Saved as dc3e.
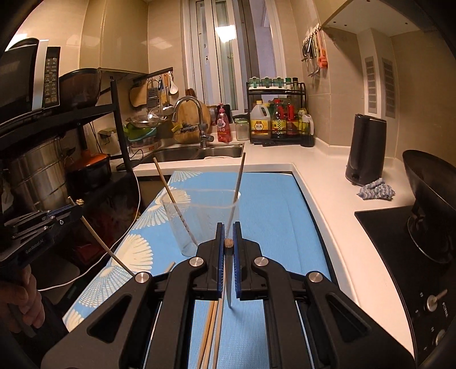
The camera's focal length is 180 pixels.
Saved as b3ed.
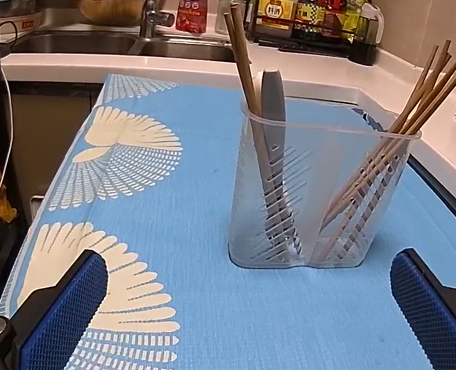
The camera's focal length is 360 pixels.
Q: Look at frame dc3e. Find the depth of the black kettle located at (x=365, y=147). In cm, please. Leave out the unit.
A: 42.5
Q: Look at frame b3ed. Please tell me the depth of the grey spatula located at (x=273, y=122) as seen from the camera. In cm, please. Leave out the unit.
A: 25.6
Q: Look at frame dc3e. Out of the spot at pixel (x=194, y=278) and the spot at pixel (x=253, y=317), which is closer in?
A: spot at pixel (x=194, y=278)
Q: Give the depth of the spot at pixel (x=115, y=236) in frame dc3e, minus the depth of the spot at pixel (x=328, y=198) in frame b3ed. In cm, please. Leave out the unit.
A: 46.9
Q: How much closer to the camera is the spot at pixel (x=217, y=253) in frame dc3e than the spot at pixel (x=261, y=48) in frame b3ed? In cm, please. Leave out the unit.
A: 91.0
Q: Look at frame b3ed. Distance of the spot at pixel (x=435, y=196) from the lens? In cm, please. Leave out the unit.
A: 48.3
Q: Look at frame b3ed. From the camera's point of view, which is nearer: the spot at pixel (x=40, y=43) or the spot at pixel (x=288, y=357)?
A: spot at pixel (x=288, y=357)
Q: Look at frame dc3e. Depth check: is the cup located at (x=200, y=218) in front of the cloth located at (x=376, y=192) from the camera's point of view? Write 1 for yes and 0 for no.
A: 1
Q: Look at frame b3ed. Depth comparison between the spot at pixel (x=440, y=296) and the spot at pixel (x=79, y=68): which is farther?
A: spot at pixel (x=79, y=68)
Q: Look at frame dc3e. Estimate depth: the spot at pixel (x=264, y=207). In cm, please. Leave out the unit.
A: 53.4
